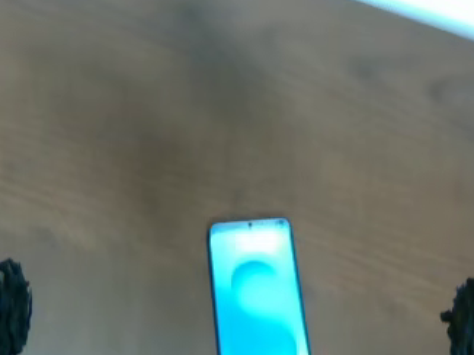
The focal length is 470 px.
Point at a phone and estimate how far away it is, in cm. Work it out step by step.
Pixel: (262, 345)
Edge pixels: (215, 317), (302, 308)
Size in the image = sqrt((302 - 215)**2 + (317 - 308)**2) = 87 px
True size ~ 7.3 cm
Depth = focal length * true size / size in the image = 470 * 7.3 / 87 = 39.4 cm
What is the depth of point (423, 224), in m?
0.461
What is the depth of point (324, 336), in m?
0.397
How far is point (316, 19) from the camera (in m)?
0.524
